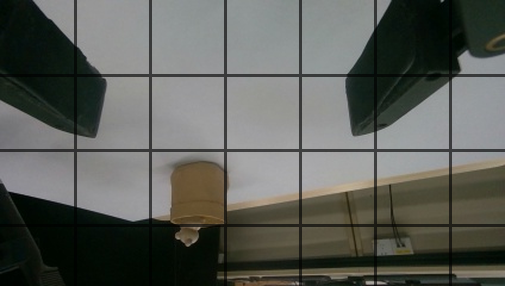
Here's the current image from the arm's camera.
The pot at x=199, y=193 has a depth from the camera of 34.3 cm.
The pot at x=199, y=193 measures 7.4 cm across.
